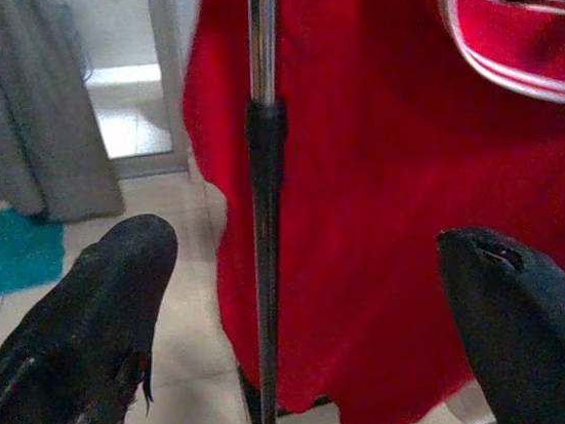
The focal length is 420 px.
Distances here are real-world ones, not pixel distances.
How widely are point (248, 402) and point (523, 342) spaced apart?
2.789 ft

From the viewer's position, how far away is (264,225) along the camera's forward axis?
346mm

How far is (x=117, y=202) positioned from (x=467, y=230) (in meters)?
1.151

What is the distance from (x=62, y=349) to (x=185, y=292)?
3.260 ft

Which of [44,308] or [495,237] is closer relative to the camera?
[44,308]

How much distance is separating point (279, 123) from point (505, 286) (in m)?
0.220

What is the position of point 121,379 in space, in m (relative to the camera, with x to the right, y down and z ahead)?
(-0.028, 0.029, 0.071)

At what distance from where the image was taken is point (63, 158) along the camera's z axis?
96.2 cm

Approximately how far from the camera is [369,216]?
35.6 centimetres

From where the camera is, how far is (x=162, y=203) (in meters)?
1.222

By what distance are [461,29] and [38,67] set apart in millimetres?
876

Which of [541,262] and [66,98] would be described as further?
[66,98]

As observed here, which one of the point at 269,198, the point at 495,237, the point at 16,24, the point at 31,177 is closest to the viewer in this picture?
the point at 495,237

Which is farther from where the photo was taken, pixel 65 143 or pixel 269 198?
pixel 65 143

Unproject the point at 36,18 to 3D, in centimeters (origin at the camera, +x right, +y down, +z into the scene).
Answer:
(-47.6, -37.4, 78.6)

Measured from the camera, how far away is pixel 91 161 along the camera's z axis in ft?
3.279

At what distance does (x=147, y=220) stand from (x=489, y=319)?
0.072m

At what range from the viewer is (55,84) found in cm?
86.1

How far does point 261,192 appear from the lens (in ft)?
1.047

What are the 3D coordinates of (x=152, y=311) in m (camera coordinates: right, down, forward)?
(-0.027, 0.021, 0.085)

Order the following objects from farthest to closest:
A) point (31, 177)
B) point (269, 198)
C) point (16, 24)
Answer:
point (31, 177) → point (16, 24) → point (269, 198)

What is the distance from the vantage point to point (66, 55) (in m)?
0.846

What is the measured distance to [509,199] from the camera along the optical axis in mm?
305
